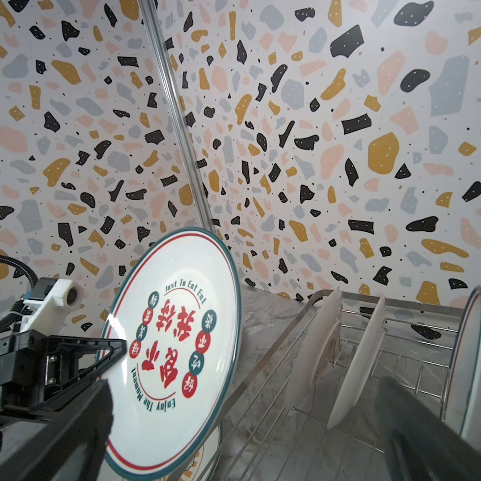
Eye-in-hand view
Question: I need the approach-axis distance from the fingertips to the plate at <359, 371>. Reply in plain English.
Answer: Something like 14.2 cm.

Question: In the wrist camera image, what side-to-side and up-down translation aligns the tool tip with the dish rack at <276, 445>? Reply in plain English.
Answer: Correction is 4.9 cm to the right and 34.4 cm down.

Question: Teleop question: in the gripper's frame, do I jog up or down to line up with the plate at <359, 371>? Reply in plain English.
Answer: In the gripper's own frame, the vertical direction toward the plate at <359, 371> is down.

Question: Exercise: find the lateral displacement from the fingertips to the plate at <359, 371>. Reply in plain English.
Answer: 13.0 cm to the right to line up with the plate at <359, 371>.

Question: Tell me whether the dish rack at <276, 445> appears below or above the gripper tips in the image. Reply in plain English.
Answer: The dish rack at <276, 445> appears below the gripper tips in the image.

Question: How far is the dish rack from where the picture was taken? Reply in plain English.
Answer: Roughly 39.5 cm.

